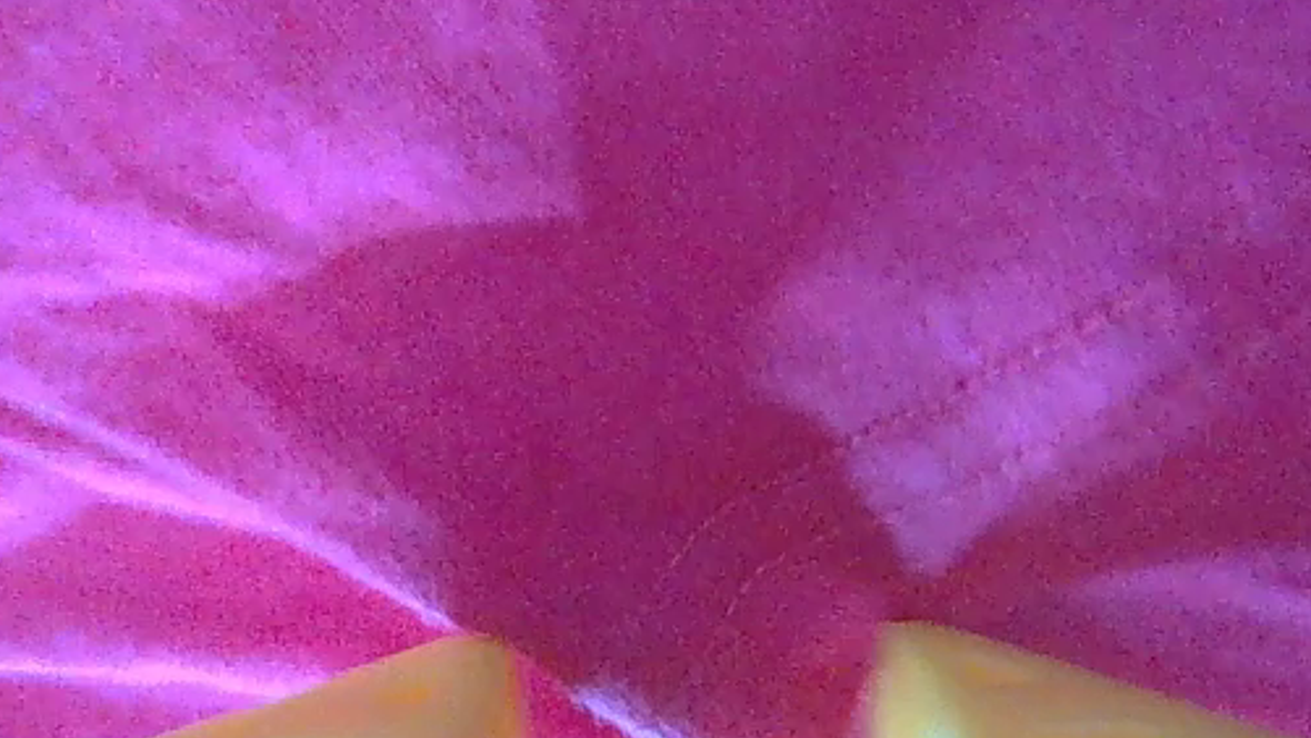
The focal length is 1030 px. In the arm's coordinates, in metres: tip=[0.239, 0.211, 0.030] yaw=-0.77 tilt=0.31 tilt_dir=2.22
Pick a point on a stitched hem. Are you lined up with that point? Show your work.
Stitched hem: pixel (998, 375)
Going straight down, the gripper lands at: (698, 676)
Offset right in the picture ~ 0.024 m
Offset up in the picture ~ 0.029 m
Picture right, in the arm's axes = (cos(yaw), sin(yaw)) = (cos(-0.77), sin(-0.77)) = (0.718, -0.696)
Picture up, in the arm's axes = (-sin(yaw), cos(yaw)) = (0.696, 0.718)
Move = offset right * picture right + offset up * picture up = 0.024 * (0.718, -0.696) + 0.029 * (0.696, 0.718) = (0.037, 0.004) m
New position = tip + move = (0.239, 0.211) + (0.037, 0.004) = (0.276, 0.215) m
Length of the move = sqrt(0.037**2 + 0.004**2) = 0.037 m
Lined up (within 0.02 m)? 0.037 >= 0.02, so no
